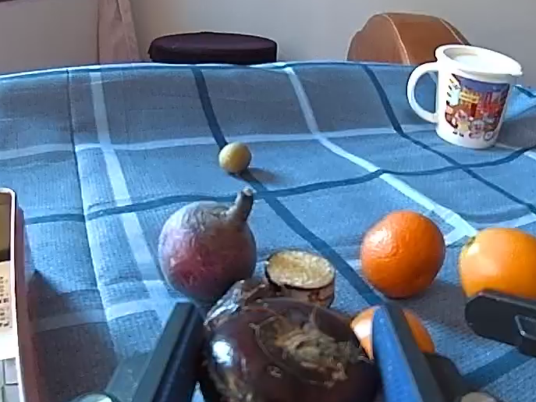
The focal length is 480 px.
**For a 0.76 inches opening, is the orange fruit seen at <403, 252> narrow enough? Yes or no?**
No

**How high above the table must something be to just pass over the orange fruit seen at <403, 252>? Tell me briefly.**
It reaches 1.7 inches.

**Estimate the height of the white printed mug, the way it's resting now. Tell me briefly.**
I'd say 3.6 inches.

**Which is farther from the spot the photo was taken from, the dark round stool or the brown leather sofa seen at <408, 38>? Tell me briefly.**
The dark round stool, it's more distant.

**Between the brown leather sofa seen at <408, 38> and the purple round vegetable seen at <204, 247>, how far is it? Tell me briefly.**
I get 55.1 inches.

